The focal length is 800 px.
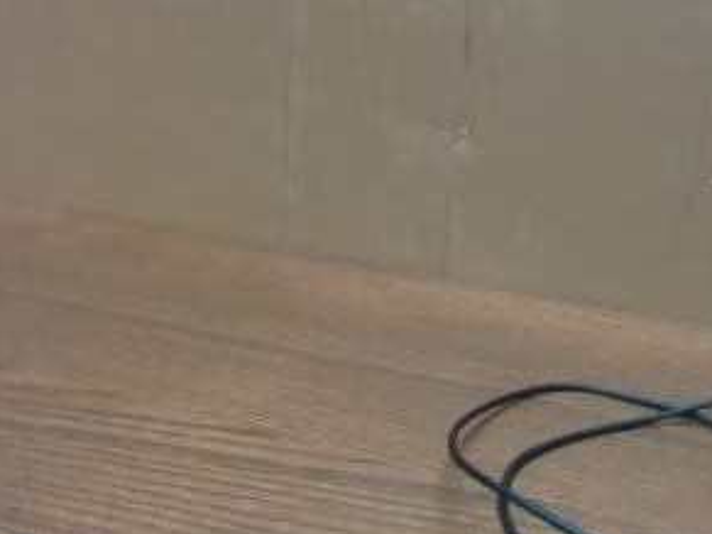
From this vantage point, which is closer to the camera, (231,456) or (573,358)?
(231,456)

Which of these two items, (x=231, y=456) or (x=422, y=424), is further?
(x=422, y=424)

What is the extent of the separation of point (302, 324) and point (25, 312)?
0.643 feet

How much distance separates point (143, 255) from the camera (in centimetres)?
68.6

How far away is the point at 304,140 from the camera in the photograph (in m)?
0.672

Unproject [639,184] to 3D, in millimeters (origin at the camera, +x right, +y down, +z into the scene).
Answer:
(212, -61, 580)

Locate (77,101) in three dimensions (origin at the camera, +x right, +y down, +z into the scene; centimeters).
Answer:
(-25.0, -14.8, 74.5)

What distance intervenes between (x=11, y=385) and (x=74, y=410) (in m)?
0.051

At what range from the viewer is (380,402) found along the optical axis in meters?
0.483

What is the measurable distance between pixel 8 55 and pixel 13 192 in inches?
5.17

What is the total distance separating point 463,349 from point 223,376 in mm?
163

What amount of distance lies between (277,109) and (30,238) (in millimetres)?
246

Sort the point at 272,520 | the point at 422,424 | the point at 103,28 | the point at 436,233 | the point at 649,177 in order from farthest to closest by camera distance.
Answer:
the point at 103,28, the point at 436,233, the point at 649,177, the point at 422,424, the point at 272,520

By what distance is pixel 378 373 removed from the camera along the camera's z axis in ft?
1.689

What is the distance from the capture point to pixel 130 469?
0.418m

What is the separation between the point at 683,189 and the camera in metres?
0.569

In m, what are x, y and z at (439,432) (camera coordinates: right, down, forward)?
(0.049, 0.096, 0.453)

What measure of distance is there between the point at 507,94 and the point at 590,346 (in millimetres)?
198

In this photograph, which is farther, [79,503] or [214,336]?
[214,336]

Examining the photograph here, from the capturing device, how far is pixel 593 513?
1.281ft

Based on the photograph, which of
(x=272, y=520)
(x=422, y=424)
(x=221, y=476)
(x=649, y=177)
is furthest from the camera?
(x=649, y=177)

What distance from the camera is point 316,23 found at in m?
0.637

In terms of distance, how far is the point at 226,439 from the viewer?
44.5cm
